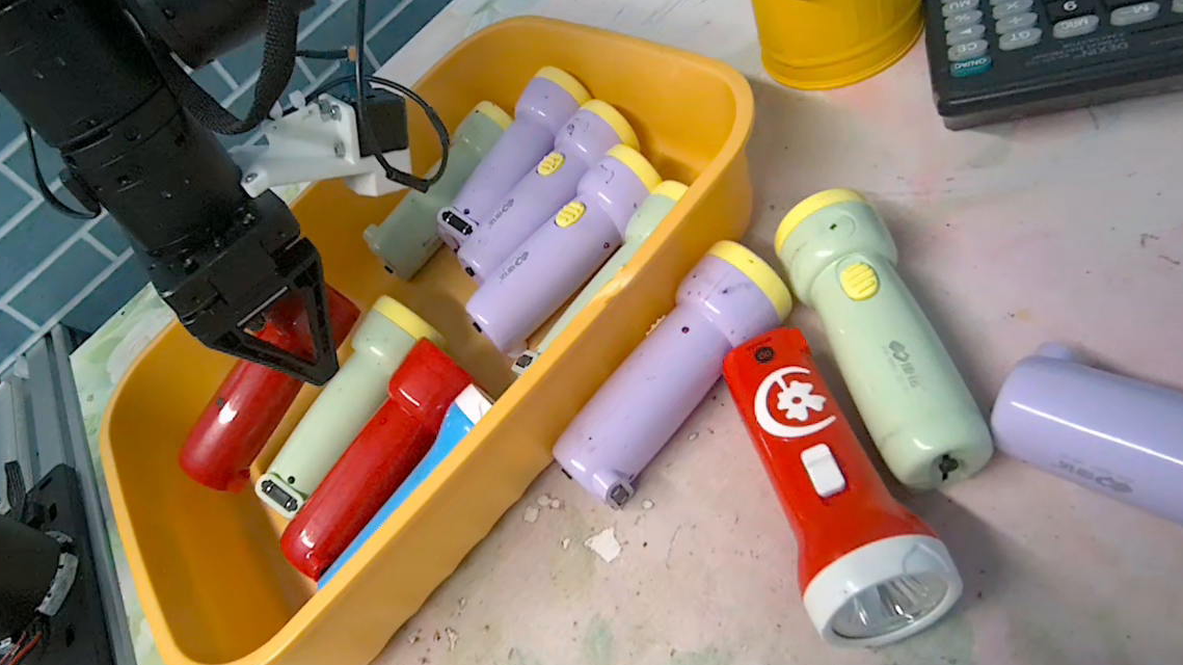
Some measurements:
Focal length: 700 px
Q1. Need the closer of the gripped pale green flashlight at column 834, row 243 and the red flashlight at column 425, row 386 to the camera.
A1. The gripped pale green flashlight

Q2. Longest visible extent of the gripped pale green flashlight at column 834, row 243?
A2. 122 millimetres

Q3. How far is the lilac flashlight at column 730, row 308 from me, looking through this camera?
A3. 306 millimetres

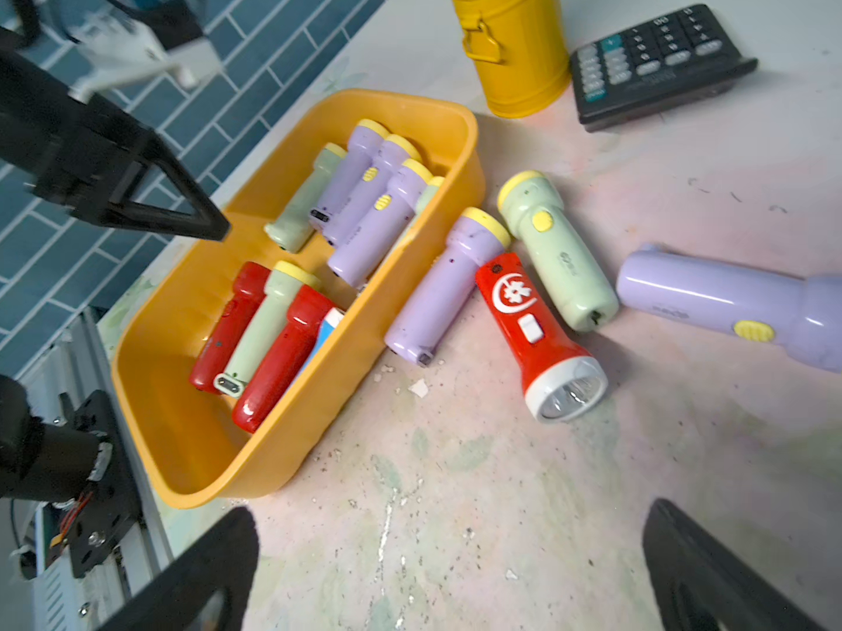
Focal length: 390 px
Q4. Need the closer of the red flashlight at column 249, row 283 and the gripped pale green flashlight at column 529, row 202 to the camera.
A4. The gripped pale green flashlight

